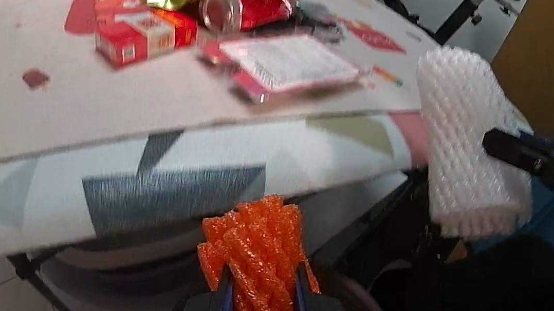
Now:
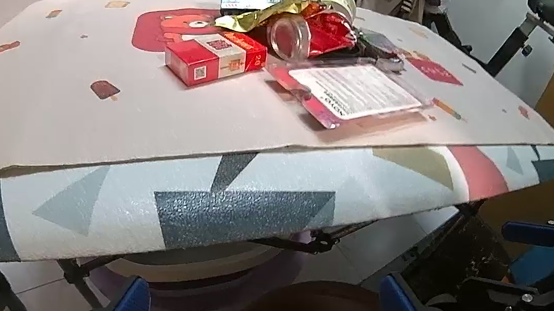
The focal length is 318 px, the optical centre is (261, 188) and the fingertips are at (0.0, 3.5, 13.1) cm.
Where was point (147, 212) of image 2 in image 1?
[76, 201]
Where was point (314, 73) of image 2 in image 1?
[246, 45]
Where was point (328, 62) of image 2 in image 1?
[262, 35]
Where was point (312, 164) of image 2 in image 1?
[241, 139]
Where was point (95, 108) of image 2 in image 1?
[26, 98]
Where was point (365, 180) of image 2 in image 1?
[297, 152]
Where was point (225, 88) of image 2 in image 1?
[155, 67]
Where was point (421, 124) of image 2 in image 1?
[358, 92]
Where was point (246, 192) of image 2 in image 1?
[173, 172]
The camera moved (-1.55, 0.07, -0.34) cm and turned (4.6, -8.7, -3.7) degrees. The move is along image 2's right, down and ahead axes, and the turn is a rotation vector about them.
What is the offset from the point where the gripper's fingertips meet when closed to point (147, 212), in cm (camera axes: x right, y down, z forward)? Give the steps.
In image 1: (76, 201)
Lens distortion: too large to triangulate
Depth: about 18.2 cm
Right of the camera: about -6.9 cm
Down from the camera: about 1.4 cm
From the fingertips = (right, down, depth) - fingertips = (-6.9, 1.4, 18.2) - (0.0, 3.5, 13.1) = (-6.9, -2.1, 5.1) cm
Is that point where the fingertips would close? no
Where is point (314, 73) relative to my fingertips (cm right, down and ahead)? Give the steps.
In image 1: (246, 45)
Lens distortion: too large to triangulate
Depth: about 30.2 cm
Right of the camera: about 5.3 cm
Down from the camera: about -11.7 cm
From the fingertips = (right, down, depth) - fingertips = (5.3, -11.7, 30.2) - (0.0, 3.5, 13.1) = (5.3, -15.2, 17.1) cm
Is that point where the fingertips would close? no
